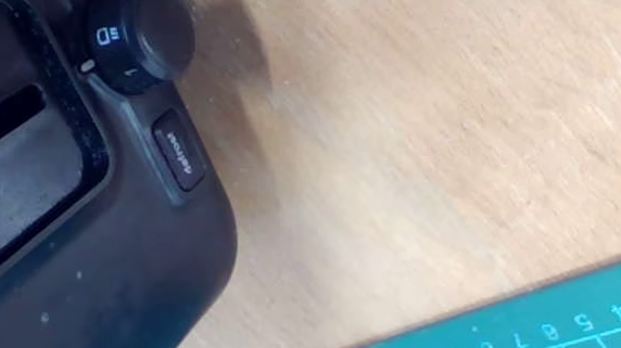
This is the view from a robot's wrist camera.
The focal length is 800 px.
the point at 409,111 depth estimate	28.6cm
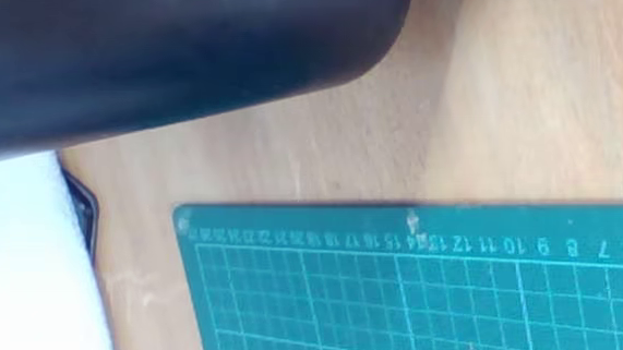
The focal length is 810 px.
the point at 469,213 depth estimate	33.7cm
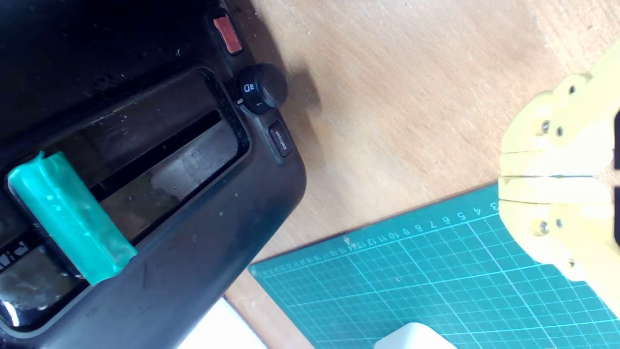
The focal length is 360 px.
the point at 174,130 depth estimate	21.1cm
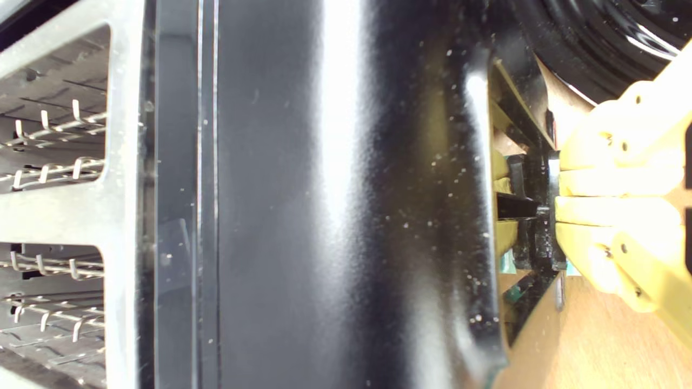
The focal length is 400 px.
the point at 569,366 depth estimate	23.6cm
